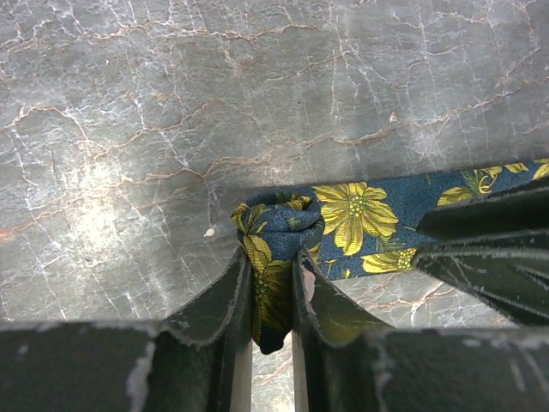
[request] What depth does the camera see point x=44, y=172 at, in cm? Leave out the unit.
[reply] 14.8
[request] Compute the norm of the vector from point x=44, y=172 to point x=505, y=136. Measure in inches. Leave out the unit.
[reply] 9.1
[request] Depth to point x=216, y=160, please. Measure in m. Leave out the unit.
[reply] 0.165
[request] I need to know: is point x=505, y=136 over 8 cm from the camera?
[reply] yes
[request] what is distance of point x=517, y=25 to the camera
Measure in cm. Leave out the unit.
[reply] 19.8
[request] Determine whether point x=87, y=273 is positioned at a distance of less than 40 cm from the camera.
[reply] yes
